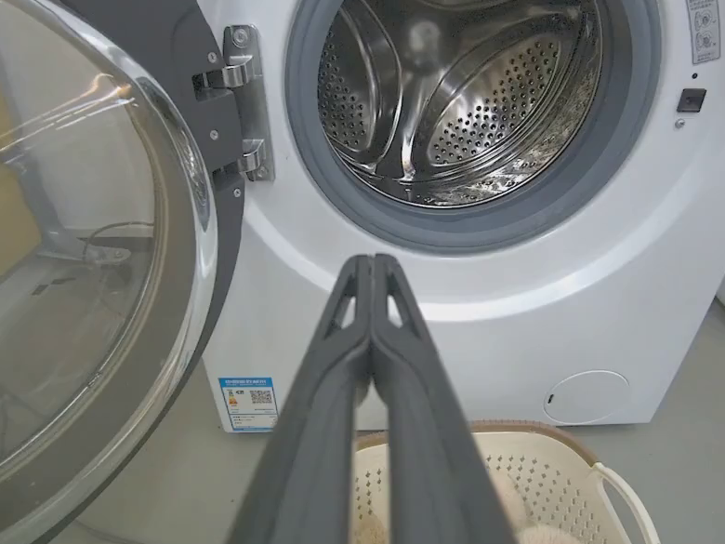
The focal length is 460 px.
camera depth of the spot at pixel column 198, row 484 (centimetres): 64
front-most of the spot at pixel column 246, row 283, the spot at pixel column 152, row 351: spot at pixel column 152, row 351
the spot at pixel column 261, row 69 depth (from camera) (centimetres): 39
